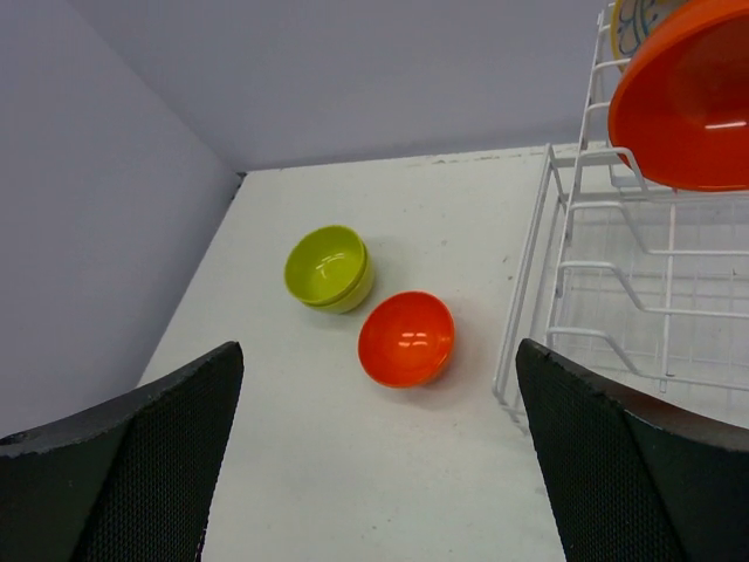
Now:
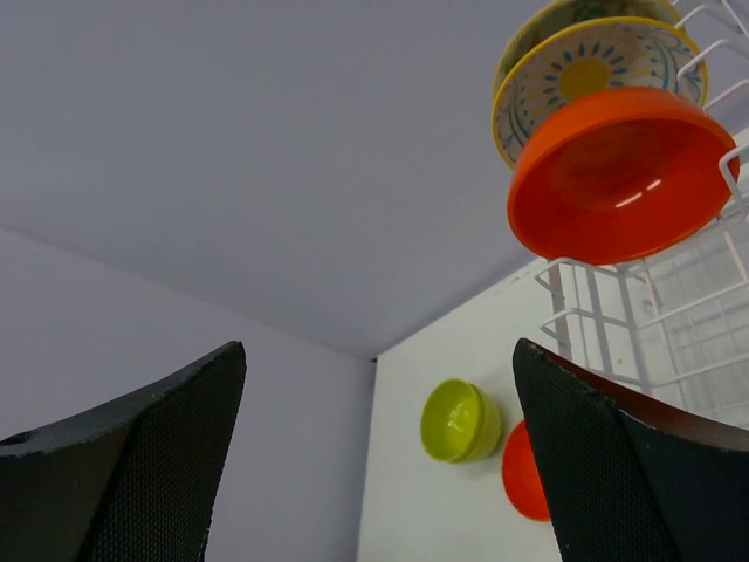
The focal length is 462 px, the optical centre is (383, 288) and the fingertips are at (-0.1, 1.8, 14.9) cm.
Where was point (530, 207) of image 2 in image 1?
[642, 90]
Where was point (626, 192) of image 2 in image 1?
[726, 116]
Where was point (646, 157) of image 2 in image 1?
out of view
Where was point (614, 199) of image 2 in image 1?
[709, 119]
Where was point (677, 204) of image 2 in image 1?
out of view
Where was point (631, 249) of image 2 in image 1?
[698, 179]
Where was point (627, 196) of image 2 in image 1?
[725, 120]
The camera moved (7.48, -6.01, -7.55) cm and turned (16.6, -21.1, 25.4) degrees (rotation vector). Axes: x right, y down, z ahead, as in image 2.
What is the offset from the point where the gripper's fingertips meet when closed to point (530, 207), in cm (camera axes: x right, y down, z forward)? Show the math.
Same point in image 1: (642, 90)
Lens distortion: small
With the camera's turn undone = (642, 90) rotated by (-16.6, 21.1, -25.4) degrees = (759, 59)
Parallax in x = 759 - 530 = 229 px
Pixels from centre = 759 - 383 = 376 px
Depth = (focal length * move right - pixels from centre * move ahead) / parallax = (462 * 7.48 - 376 * (-7.55)) / 229 = (3455.76 - (-2838.8)) / 229 = 6294.56 / 229 = 27.5 cm
Right of the camera = (x - centre x) * depth / focal length = (530 - 383) * 27.5 / 462 = 8.8 cm
Down from the camera = (y - centre y) * depth / focal length = (207 - 288) * 27.5 / 462 = -4.8 cm
Offset = (right, down, depth) - fingertips = (8.8, -4.8, 27.5) - (-0.1, 1.8, 14.9) = (8.9, -6.6, 12.6) cm
Would the fingertips close on that exact spot? no
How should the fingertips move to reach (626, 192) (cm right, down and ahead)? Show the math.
Same point in image 1: (726, 116)
Lens distortion: small
With the camera's turn undone = (726, 116) rotated by (-16.6, 21.1, -25.4) degrees = (890, 18)
Parallax in x = 890 - 626 = 264 px
Pixels from centre = 890 - 383 = 507 px
Depth = (focal length * move right - pixels from centre * move ahead) / parallax = (462 * 7.48 - 507 * (-7.55)) / 264 = (3455.76 - (-3827.85)) / 264 = 7283.61 / 264 = 27.6 cm
Right of the camera: about 14.7 cm
Down from the camera: about -5.8 cm
Offset = (right, down, depth) - fingertips = (14.7, -5.8, 27.6) - (-0.1, 1.8, 14.9) = (14.8, -7.6, 12.7) cm
Would the fingertips close on that exact spot? no
